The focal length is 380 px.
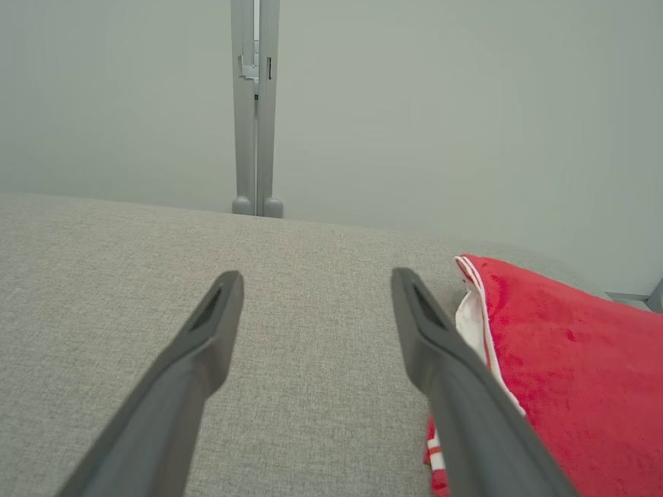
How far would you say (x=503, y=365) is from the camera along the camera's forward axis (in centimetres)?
22.2

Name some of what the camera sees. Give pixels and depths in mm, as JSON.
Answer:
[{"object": "garment", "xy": [616, 404], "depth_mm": 182}]

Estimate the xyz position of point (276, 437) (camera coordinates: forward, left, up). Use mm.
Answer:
(207, 31, -107)

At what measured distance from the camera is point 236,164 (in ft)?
2.095

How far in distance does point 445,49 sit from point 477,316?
45.3 cm

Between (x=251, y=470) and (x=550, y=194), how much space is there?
658mm

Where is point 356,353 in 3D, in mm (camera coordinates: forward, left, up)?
(266, -17, -75)

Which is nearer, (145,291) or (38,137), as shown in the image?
(145,291)

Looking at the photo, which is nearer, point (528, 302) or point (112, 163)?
point (528, 302)

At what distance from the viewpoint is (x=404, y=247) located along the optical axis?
0.403 m

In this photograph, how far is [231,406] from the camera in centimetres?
21.8

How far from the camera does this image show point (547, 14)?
0.535m

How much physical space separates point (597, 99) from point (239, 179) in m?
0.577

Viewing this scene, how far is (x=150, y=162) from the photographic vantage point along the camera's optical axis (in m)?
0.633

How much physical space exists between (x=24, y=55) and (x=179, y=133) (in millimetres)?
271

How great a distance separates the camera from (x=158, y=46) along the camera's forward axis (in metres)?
0.547

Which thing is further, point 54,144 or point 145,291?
point 54,144

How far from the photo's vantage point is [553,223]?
688 millimetres
